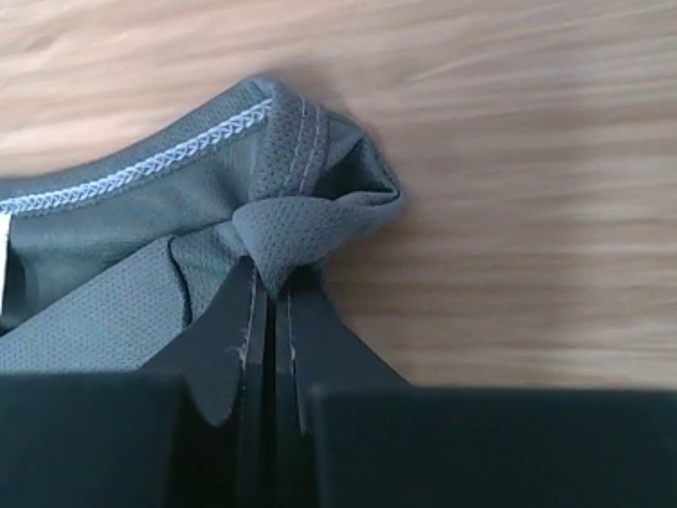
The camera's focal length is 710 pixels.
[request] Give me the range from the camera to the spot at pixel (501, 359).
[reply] About 0.136 m
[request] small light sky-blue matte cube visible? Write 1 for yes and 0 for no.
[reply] 0
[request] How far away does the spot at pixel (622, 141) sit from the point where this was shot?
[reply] About 0.123 m
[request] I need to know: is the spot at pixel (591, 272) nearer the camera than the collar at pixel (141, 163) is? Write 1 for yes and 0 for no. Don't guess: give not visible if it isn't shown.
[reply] 1
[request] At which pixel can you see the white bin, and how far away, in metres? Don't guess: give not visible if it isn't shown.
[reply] not visible
